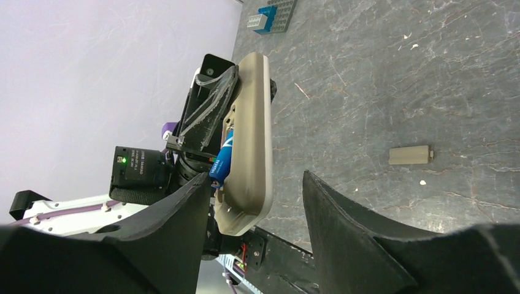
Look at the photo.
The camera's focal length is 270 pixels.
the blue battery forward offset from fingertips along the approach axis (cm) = 0.7
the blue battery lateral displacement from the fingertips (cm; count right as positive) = -2.2
